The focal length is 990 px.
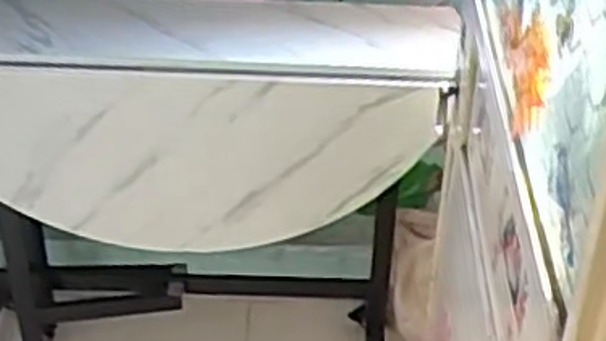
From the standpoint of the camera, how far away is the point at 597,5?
71.9 centimetres

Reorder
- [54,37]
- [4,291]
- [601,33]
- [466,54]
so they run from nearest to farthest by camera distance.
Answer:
[601,33], [466,54], [54,37], [4,291]

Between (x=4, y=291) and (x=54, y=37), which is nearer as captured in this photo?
(x=54, y=37)

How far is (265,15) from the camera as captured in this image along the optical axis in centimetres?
165.5

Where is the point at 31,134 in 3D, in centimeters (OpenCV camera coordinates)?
(-42.8, -5.6, 157.3)

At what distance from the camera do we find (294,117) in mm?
1561

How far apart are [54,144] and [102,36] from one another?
0.188 m

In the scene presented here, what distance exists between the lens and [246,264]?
2.108m

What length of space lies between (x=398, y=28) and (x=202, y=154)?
420mm

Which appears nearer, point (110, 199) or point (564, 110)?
point (564, 110)

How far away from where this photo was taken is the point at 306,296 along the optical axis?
6.839 ft

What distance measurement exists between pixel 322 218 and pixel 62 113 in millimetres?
462

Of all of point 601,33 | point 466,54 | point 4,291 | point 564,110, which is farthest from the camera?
point 4,291

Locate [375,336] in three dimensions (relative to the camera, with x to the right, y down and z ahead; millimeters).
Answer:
(156, 357, 2103)

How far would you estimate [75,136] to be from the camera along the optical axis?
1.552 meters

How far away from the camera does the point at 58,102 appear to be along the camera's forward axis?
4.954 ft

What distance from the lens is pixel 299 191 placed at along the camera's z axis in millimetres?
1624

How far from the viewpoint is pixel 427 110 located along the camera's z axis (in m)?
1.524

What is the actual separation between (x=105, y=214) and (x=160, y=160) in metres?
0.177

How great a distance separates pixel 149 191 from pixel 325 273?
61.7 centimetres

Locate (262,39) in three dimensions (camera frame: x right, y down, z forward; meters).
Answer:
(-0.064, -0.207, 1.576)

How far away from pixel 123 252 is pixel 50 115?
0.499 meters

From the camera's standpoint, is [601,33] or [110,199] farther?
[110,199]
